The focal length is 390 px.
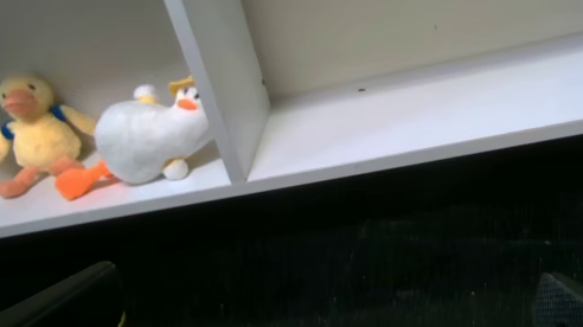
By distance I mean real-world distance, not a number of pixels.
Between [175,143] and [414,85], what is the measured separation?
0.858ft

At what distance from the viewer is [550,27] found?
44.9cm

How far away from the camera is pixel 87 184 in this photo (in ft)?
1.234

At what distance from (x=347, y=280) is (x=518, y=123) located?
0.185 m

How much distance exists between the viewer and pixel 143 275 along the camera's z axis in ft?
1.305

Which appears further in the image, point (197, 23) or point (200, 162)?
point (200, 162)

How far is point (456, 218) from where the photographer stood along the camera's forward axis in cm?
34.7

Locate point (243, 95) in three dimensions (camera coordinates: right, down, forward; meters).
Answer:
(-0.044, -0.064, 0.364)

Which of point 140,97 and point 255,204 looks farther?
point 255,204

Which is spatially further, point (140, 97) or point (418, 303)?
point (140, 97)

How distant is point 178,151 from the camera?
34.6 centimetres

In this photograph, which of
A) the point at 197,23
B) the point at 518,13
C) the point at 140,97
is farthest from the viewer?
the point at 518,13

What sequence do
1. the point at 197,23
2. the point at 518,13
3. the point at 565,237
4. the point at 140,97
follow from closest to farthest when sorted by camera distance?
the point at 197,23
the point at 565,237
the point at 140,97
the point at 518,13

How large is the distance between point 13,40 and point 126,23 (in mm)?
131

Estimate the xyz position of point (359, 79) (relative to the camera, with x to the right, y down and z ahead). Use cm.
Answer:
(8.7, -10.6, 48.6)

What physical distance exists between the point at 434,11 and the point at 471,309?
0.334 meters

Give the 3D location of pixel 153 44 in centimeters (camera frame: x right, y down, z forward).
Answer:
(-15.6, -13.5, 44.1)

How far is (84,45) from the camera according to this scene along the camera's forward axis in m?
0.443

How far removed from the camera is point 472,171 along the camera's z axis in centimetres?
39.8

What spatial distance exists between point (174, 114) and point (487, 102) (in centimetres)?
28.0

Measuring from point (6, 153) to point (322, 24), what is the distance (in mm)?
386

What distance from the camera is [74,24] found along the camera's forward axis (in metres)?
0.433

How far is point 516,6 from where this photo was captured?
43.9cm
